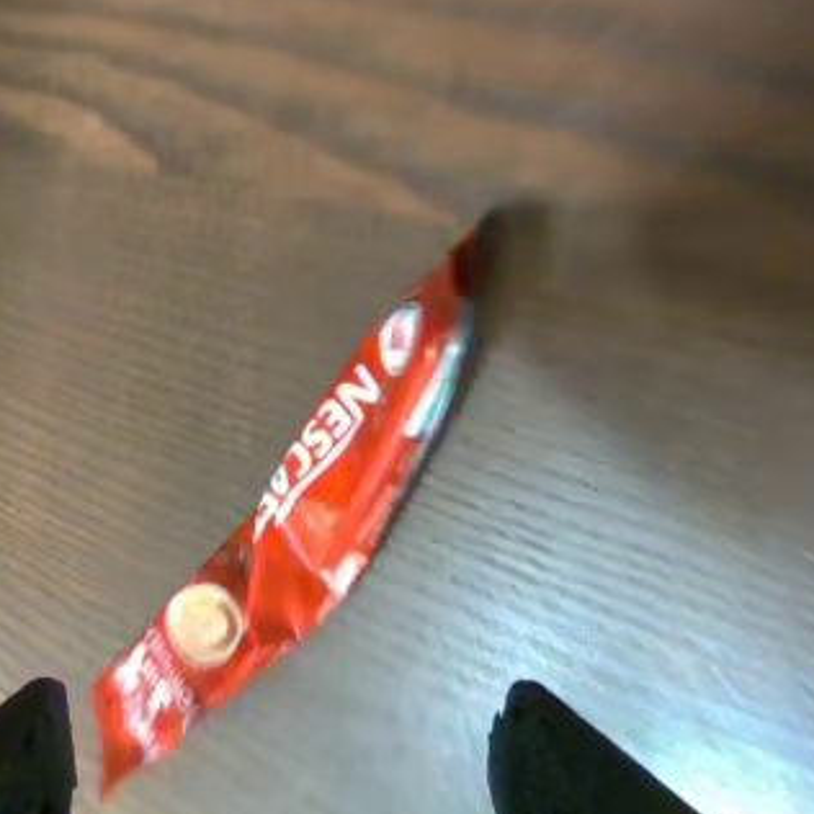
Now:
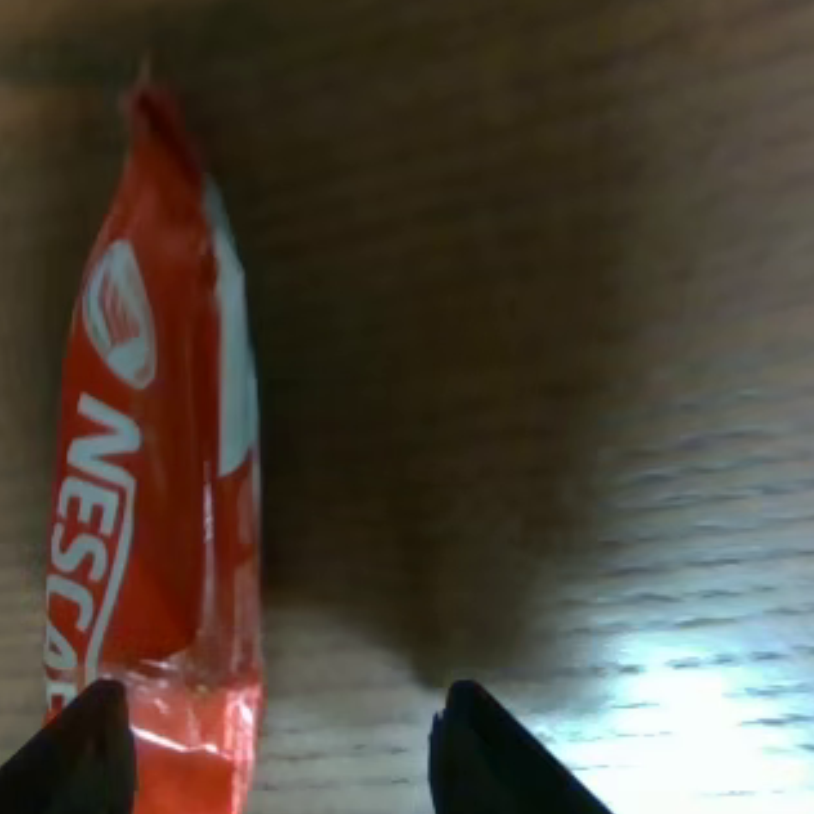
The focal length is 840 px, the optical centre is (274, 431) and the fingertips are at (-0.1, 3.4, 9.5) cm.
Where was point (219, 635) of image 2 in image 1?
[358, 518]
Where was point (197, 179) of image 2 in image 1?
[460, 295]
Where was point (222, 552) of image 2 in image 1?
[385, 473]
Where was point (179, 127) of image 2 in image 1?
[469, 264]
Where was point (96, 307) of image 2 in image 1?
[390, 327]
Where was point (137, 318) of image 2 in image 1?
[406, 342]
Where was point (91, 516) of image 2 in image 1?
[332, 423]
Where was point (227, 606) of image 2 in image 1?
[372, 503]
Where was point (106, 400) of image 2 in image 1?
[371, 373]
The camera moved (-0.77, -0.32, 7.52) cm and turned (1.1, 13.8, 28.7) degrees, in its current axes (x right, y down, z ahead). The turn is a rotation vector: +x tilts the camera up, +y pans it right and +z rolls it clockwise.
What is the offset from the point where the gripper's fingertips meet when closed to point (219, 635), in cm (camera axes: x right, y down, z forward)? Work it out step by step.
Same point in image 1: (358, 518)
Lens distortion: small
Without the rotation = (358, 518) rotated by (-1.1, -13.8, -28.7) degrees = (199, 532)
Shift in y = 532 - 635 = -103 px
Pixels from centre = 532 - 431 = 101 px
Depth = (focal length · move down - pixels from centre · move ahead) / shift = (840 · (-0.32) - 101 · 7.52) / (-103) = (-268.8 - 759.52) / (-103) = -1028.32 / (-103) = 10.0 cm
Right of the camera = (x - centre x) · depth / focal length = (219 - 274) · 10.0 / 840 = -0.7 cm
Down from the camera = (y - centre y) · depth / focal length = (635 - 431) · 10.0 / 840 = 2.4 cm
Offset = (right, down, depth) - fingertips = (-0.7, 2.4, 10.0) - (-0.1, 3.4, 9.5) = (-0.6, -1.0, 0.5) cm
Between the fingers? maybe
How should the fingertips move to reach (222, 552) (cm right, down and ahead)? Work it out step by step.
Same point in image 1: (385, 473)
Lens distortion: small
Without the rotation = (385, 473) rotated by (-1.1, -13.8, -28.7) degrees = (201, 480)
Shift in y = 480 - 552 = -72 px
Pixels from centre = 480 - 431 = 49 px
Depth = (focal length · move down - pixels from centre · move ahead) / shift = (840 · (-0.32) - 49 · 7.52) / (-72) = (-268.8 - 368.48) / (-72) = -637.28 / (-72) = 8.9 cm
Right of the camera = (x - centre x) · depth / focal length = (222 - 274) · 8.9 / 840 = -0.6 cm
Down from the camera = (y - centre y) · depth / focal length = (552 - 431) · 8.9 / 840 = 1.3 cm
Offset = (right, down, depth) - fingertips = (-0.6, 1.3, 8.9) - (-0.1, 3.4, 9.5) = (-0.5, -2.1, -0.6) cm
Between the fingers? no
